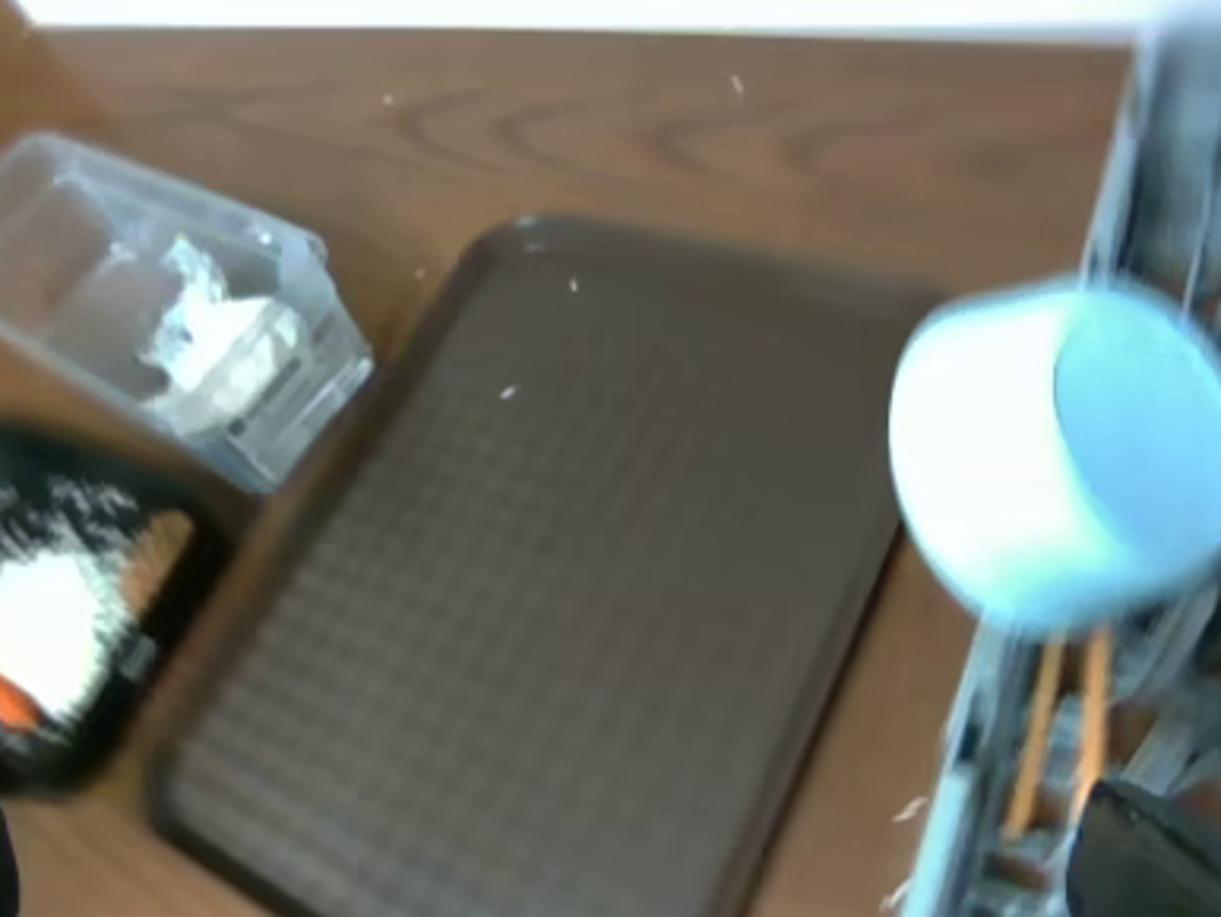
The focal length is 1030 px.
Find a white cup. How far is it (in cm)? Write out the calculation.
Location: (1070, 428)
Endpoints: (1037, 284), (1104, 619)
Size in pixels = √((1104 − 1037)² + (619 − 284)²) = 342 px
Physical size ≈ 10.5 cm
Depth = focal length × physical size / size in pixels = 1030 × 10.5 / 342 = 31.6 cm
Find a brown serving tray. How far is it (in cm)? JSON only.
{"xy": [479, 769], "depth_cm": 46.9}
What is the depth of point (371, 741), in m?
0.493
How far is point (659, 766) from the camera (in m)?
0.445
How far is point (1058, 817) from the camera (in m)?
0.380
